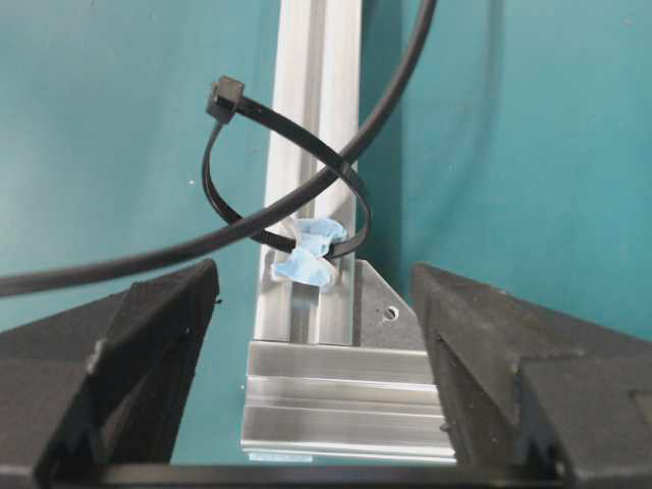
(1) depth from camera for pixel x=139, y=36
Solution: About 262 mm.
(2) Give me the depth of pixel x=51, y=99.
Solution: About 248 mm.
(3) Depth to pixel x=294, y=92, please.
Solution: About 229 mm.
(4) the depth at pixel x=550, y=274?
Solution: About 236 mm.
